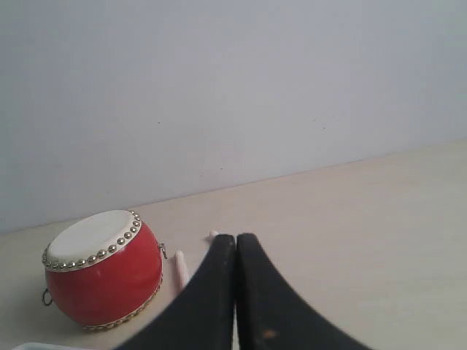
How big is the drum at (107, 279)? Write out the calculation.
Real size ≈ 14.6 cm
Edges: (66, 228), (136, 314)
Apparent size = √((136 - 66)² + (314 - 228)²) = 111 px
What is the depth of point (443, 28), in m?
0.581
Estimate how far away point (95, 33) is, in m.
0.617
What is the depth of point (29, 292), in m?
0.563
